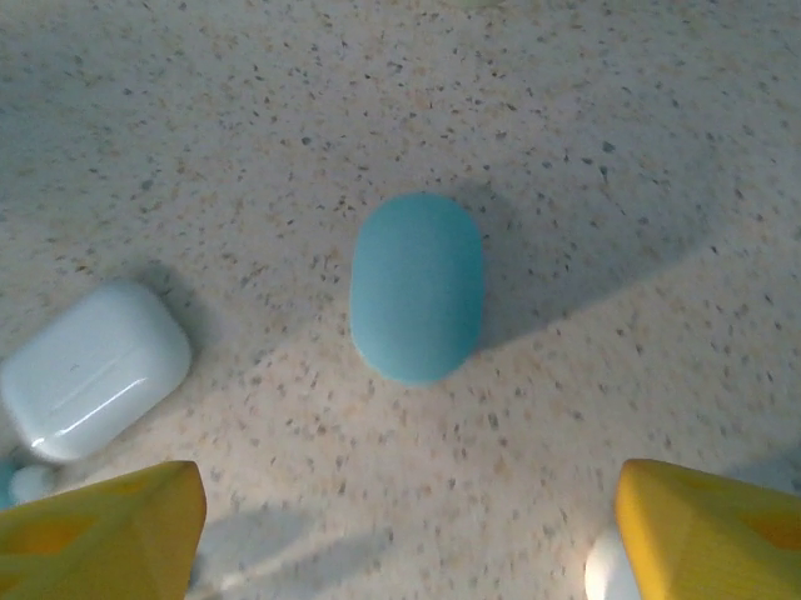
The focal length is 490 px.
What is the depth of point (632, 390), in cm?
16.5
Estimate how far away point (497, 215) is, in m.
0.175
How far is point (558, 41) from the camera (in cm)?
18.1
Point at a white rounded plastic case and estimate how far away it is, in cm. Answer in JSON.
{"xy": [104, 363], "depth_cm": 15.6}
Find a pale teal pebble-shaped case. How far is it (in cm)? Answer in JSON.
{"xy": [418, 261], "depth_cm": 14.8}
